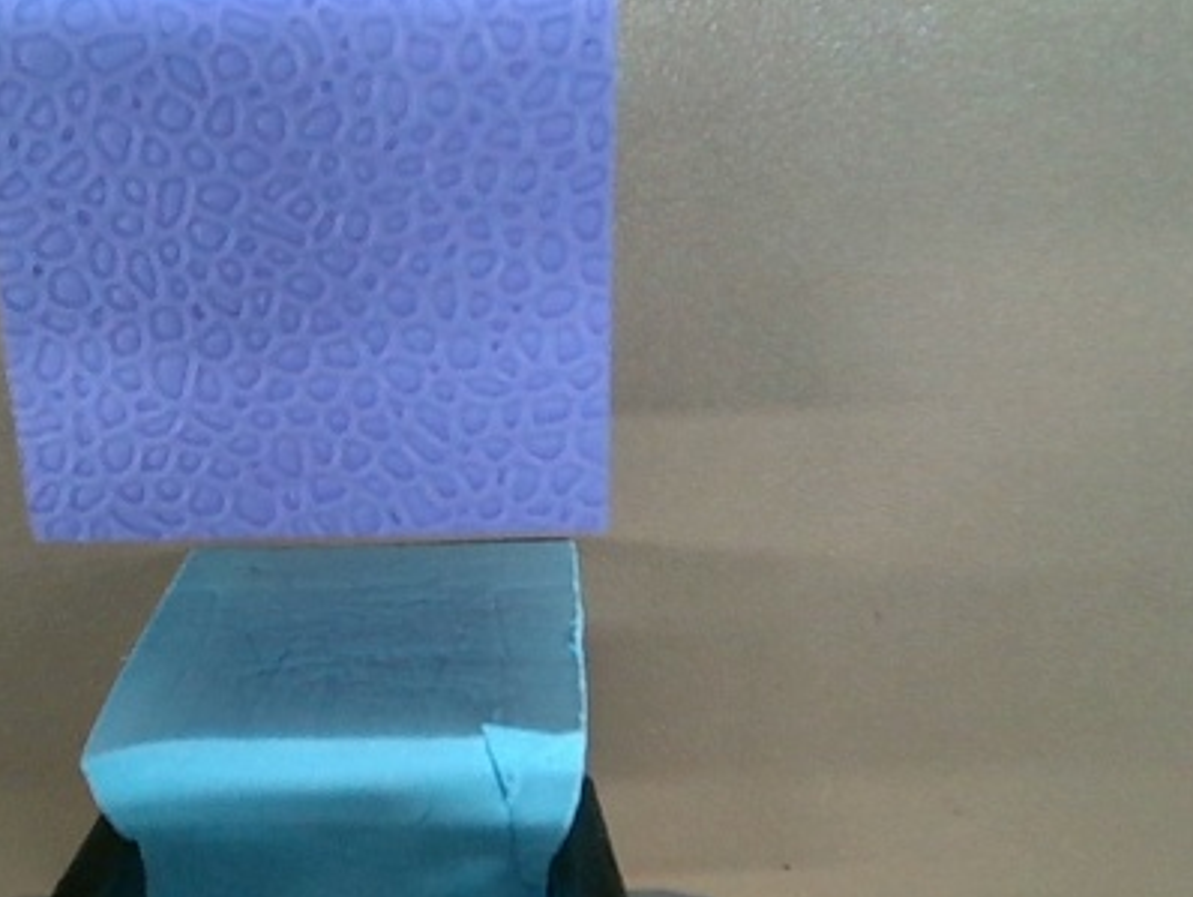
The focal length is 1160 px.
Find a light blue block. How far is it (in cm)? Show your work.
Pixel: (337, 748)
Opposite edges: (133, 839), (562, 839)
Size in the image = 562 − 133 = 429 px
True size ≈ 5.0 cm
Depth = focal length × true size / size in the image = 1160 × 5.0 / 429 = 13.5 cm
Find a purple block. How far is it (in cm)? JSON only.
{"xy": [295, 160], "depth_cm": 10.6}
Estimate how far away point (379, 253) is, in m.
0.108
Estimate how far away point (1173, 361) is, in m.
0.173
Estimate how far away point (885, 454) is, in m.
0.180
